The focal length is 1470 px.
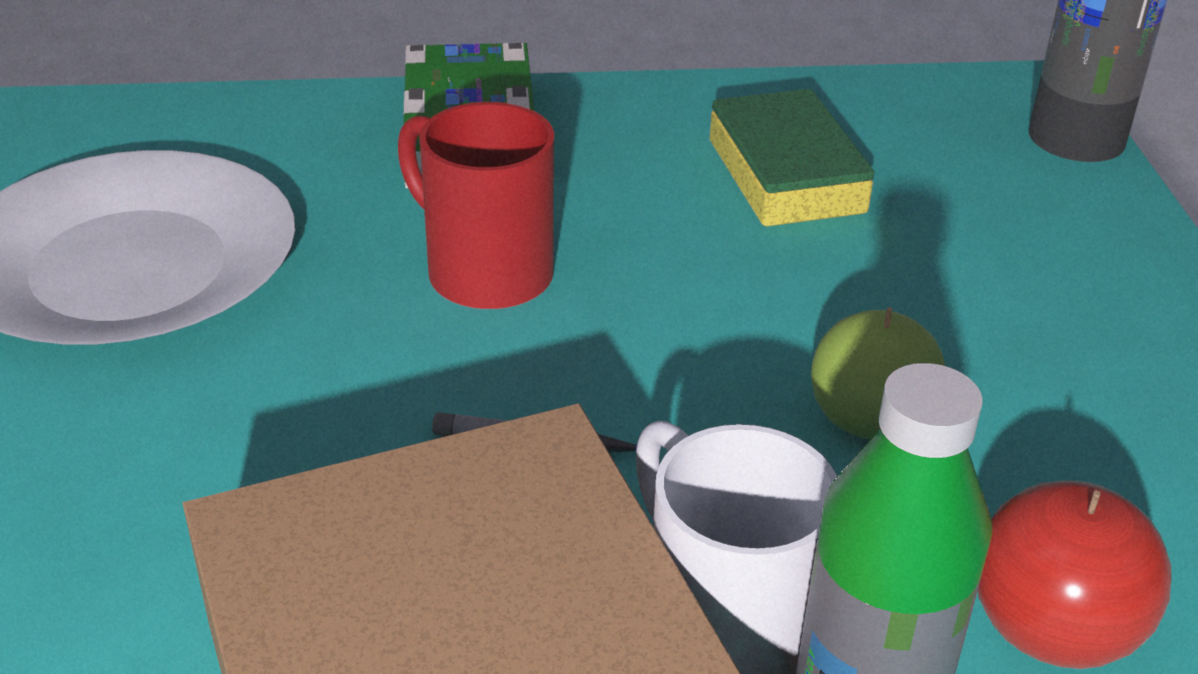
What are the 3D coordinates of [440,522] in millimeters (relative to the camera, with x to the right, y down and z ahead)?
(-59, 69, 550)

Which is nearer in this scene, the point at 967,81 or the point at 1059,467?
the point at 1059,467

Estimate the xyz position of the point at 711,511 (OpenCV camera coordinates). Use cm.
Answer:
(4.6, 7.2, 60.4)

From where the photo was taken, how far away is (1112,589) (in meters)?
0.550

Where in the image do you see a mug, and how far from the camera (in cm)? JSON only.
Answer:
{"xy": [740, 510], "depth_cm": 60.5}

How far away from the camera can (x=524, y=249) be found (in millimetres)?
756

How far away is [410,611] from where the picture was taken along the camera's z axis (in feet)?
1.691

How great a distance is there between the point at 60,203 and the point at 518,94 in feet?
0.894

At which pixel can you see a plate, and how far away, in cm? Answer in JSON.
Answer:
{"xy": [135, 245], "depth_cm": 80.5}

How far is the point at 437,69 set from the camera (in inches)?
35.98

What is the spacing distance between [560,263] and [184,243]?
207 millimetres

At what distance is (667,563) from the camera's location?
53.6cm

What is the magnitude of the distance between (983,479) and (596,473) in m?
0.208

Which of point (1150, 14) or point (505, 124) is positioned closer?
point (505, 124)

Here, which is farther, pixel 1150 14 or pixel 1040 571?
pixel 1150 14

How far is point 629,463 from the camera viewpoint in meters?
0.682

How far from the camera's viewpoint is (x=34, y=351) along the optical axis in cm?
73.7

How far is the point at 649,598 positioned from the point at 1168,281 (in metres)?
0.426

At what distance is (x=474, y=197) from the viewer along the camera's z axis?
0.729 metres
